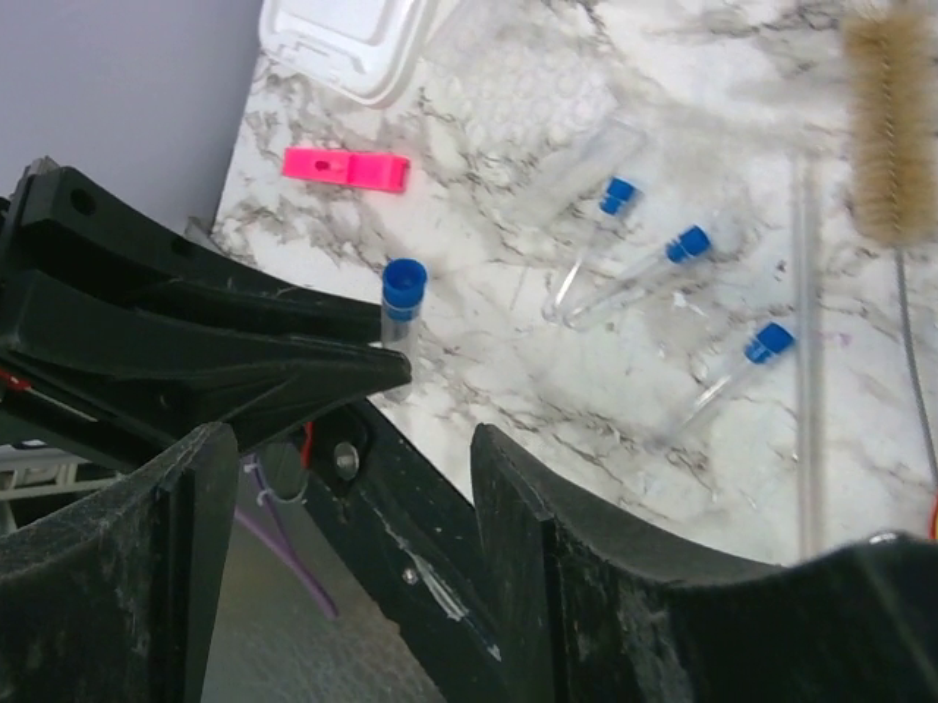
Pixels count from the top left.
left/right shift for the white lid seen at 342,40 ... Left by 0.02 m.
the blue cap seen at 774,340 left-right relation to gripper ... Right.
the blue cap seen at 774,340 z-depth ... 0.27 m.
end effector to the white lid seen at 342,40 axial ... 0.42 m.
